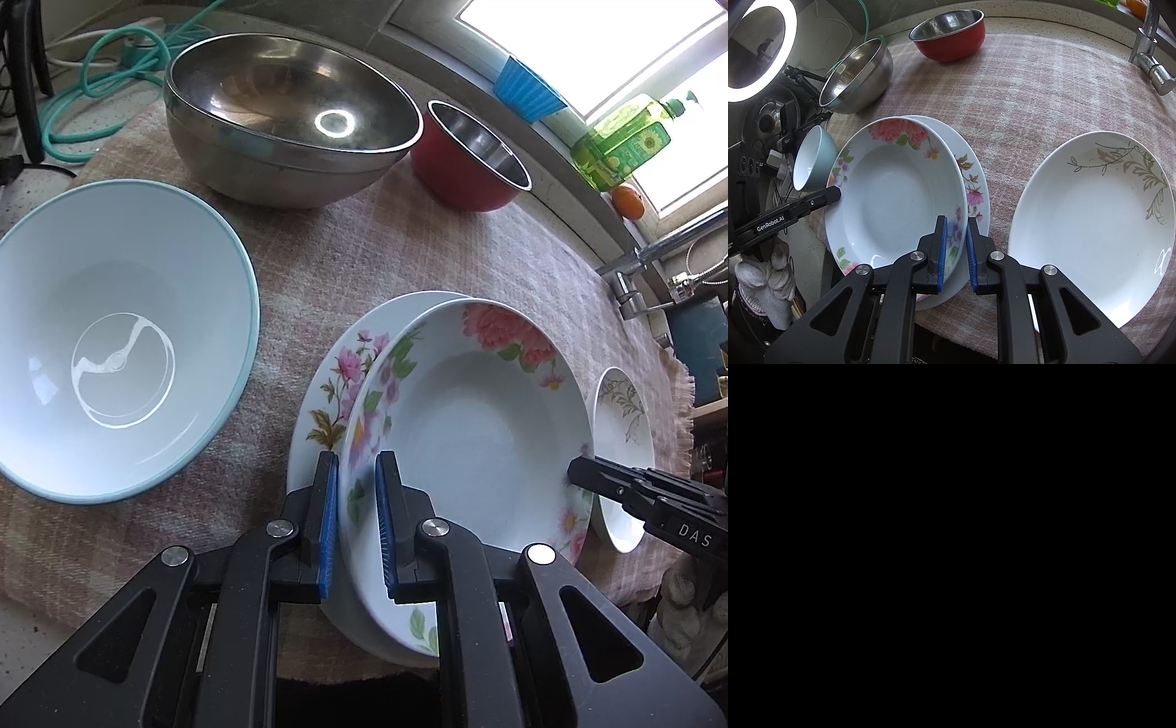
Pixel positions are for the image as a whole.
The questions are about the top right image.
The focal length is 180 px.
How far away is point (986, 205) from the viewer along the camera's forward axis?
0.129 metres

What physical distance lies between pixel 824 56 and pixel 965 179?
638 millimetres

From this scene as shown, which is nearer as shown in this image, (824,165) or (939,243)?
(939,243)

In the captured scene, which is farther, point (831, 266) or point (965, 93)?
point (831, 266)

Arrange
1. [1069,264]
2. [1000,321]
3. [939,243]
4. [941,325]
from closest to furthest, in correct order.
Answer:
[1000,321] → [939,243] → [1069,264] → [941,325]

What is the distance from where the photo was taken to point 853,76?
0.242 metres

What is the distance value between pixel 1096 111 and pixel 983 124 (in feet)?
0.427

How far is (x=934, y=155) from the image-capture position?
0.475 feet

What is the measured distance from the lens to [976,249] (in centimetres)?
8.6

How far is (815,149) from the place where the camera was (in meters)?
0.242

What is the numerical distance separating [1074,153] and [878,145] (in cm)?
19.1

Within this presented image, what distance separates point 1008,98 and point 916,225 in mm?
162

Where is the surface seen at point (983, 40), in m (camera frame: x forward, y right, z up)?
(0.183, 0.043, 0.195)

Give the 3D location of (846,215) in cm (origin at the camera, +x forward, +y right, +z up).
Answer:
(18.5, -12.8, -4.2)

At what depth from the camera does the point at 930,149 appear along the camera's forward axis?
0.145 m

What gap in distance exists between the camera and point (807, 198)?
0.141 metres

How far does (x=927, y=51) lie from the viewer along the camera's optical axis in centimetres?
18.7
